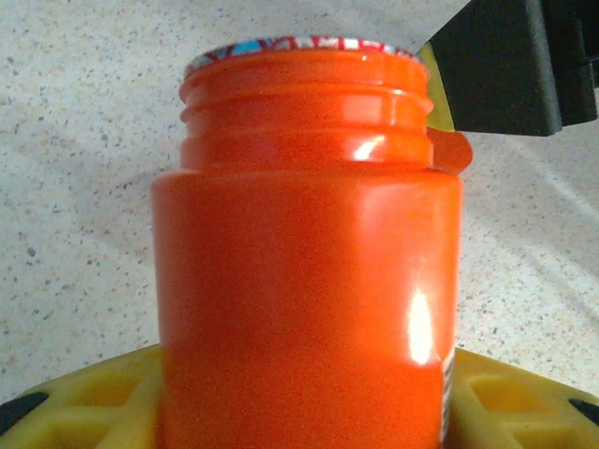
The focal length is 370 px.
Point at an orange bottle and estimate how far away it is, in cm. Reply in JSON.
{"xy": [309, 281], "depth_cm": 5.0}
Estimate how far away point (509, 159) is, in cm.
35.5
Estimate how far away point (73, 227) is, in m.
0.208
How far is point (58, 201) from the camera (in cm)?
21.2
